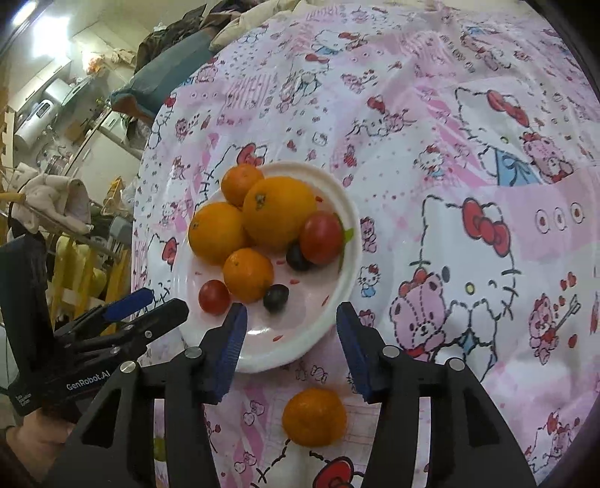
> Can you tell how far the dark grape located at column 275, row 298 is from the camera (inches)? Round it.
7 inches
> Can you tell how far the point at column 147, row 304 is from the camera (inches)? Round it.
8 inches
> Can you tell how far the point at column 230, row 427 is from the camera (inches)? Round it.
6 inches
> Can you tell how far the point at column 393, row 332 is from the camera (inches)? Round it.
5 inches
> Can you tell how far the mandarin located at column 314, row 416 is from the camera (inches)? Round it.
5 inches
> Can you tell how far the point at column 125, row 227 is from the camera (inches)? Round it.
60 inches
